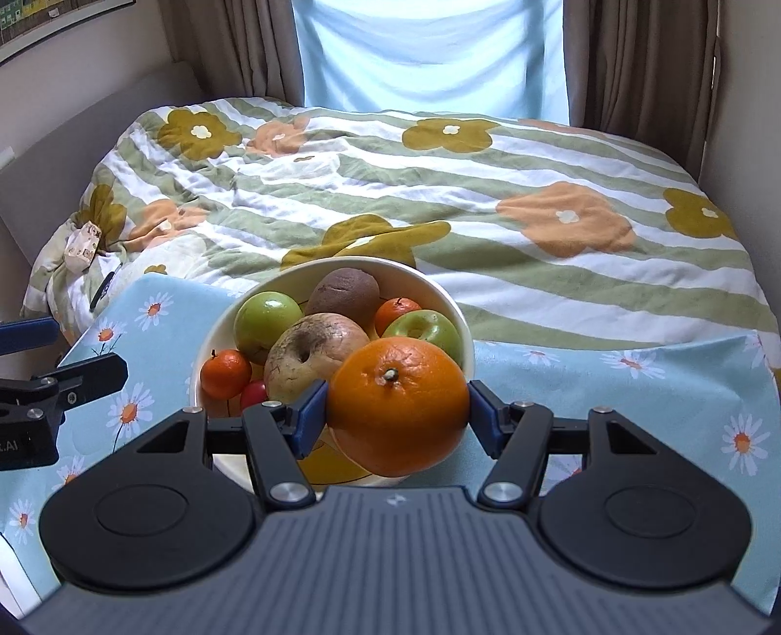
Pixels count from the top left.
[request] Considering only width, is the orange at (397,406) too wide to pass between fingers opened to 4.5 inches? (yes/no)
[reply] No
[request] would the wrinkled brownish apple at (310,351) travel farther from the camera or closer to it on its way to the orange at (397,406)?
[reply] closer
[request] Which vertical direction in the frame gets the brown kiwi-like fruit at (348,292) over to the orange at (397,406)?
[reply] down
